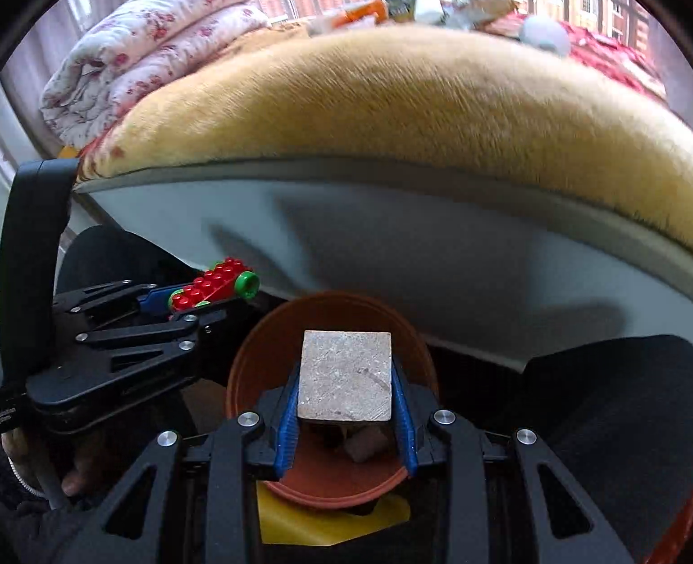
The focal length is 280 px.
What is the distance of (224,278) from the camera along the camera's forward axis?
17.8 cm

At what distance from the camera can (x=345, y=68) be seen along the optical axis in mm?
111

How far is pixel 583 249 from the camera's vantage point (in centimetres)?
14.3

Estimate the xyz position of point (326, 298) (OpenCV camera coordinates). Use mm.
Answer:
(-23, 19, 324)

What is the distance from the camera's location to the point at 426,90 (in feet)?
0.328

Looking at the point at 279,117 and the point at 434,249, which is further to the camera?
the point at 434,249

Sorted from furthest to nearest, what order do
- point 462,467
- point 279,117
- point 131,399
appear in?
point 279,117, point 131,399, point 462,467

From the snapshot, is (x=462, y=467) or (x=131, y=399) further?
(x=131, y=399)

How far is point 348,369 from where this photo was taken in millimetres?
99

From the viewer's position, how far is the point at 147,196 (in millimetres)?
372

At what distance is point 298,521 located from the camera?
214 millimetres

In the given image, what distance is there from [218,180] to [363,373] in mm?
267

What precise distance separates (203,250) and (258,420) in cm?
50.8

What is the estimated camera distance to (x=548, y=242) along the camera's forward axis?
0.159 m

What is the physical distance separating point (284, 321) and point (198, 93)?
0.269m

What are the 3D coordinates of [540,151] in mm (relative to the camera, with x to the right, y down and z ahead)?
(86, -59, 91)

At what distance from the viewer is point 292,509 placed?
22.6cm

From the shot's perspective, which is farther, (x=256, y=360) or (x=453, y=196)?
(x=256, y=360)

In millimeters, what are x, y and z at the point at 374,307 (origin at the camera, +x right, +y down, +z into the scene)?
(31, 28, 305)

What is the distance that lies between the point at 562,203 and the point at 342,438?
1.588 ft

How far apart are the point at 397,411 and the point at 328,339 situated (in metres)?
0.039

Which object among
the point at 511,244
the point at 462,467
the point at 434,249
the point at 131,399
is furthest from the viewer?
the point at 434,249

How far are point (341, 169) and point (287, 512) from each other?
13.13 inches
